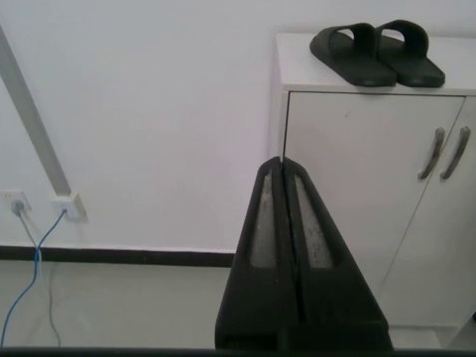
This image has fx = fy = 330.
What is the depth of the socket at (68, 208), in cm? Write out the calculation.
True span ≈ 6.5 cm
Edge pixels: (55, 211), (82, 205)
Span in pixels = √((82 - 55)² + (211 - 205)²) = 28 px
Distance = focal length · true span / span in pixels = 330 · 6.5 / 28 = 76.6 cm
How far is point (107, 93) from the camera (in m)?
0.613
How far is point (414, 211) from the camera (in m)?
0.488
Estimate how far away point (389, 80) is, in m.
0.360
